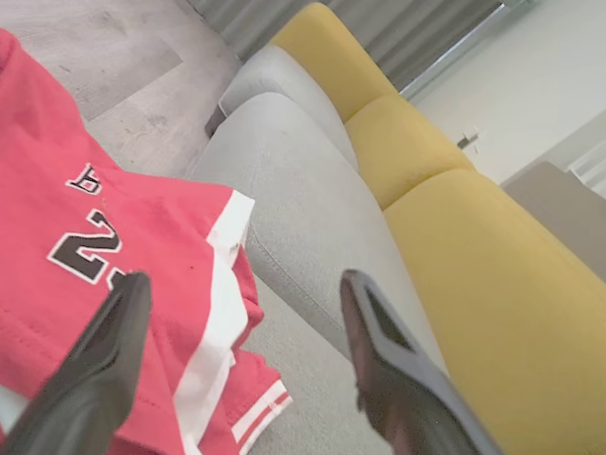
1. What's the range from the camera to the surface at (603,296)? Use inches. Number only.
38.4
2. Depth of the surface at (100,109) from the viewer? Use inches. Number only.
48.5
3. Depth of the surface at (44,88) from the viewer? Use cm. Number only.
17.7
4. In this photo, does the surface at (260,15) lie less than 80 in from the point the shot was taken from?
No.
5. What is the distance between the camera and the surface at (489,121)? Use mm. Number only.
2381
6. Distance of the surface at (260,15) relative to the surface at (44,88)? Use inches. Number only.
138.2
